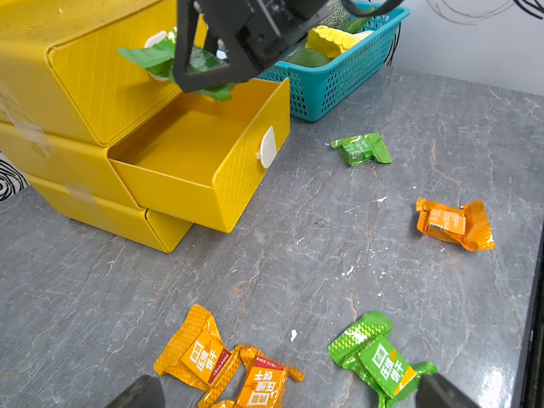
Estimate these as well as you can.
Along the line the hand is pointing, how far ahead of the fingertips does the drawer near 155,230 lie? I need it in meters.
0.221 m from the fingertips.

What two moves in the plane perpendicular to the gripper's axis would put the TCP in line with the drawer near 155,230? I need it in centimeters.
It's 15.3 cm left and 5.6 cm down in the gripper's frame.

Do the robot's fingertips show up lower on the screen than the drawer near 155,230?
Yes.

